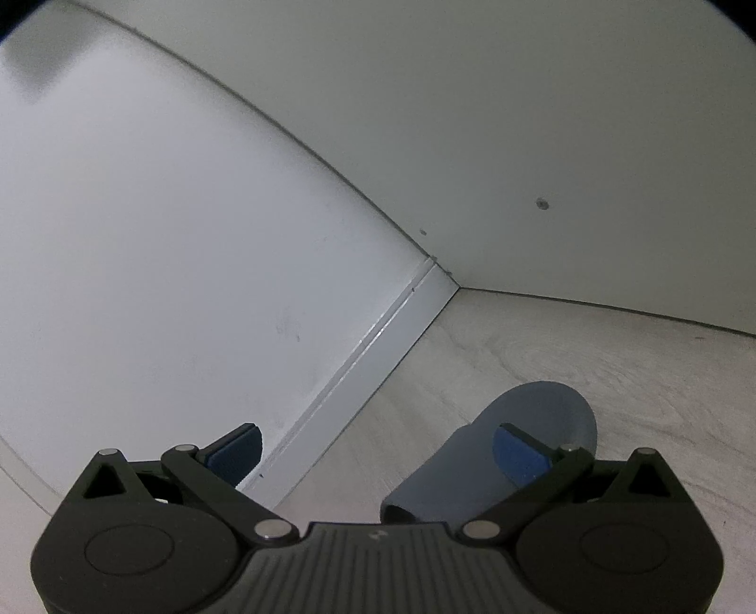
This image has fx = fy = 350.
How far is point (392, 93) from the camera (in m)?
0.23
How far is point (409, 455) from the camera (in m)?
0.40
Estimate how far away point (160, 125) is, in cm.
42.5
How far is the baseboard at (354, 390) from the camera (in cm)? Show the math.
Actual size ≈ 7.0 cm
Edge pixels: (335, 374), (367, 400)
Apparent size = sqrt((367 - 335)^2 + (400 - 374)^2) = 41 px
Distance = focal length * actual size / apparent size = 350 * 7.0 / 41 = 59.8 cm
